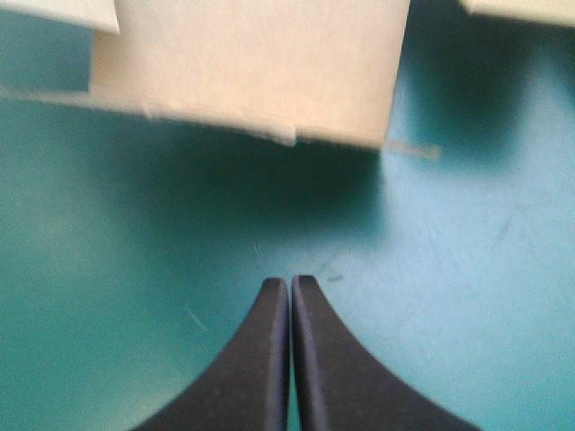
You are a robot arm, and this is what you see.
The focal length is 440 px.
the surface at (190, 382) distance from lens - 249 mm
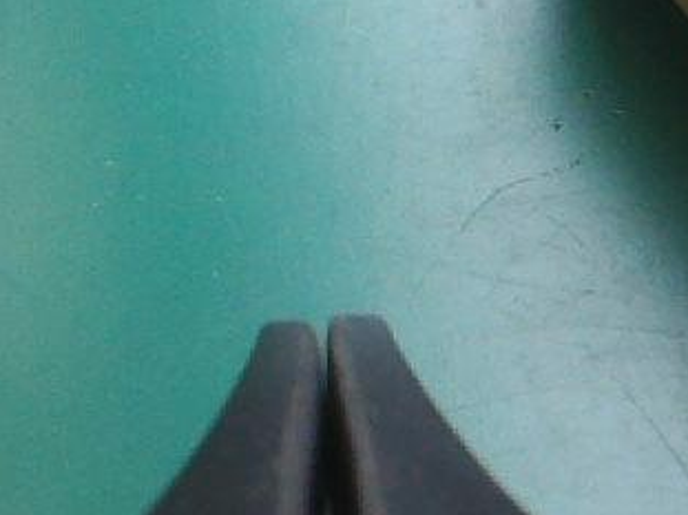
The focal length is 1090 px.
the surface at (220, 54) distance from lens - 338 mm
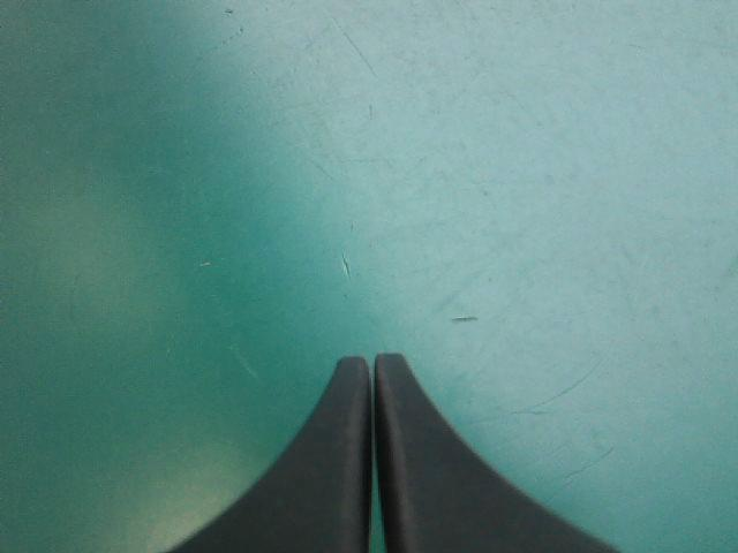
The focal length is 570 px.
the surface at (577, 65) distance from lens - 239 mm
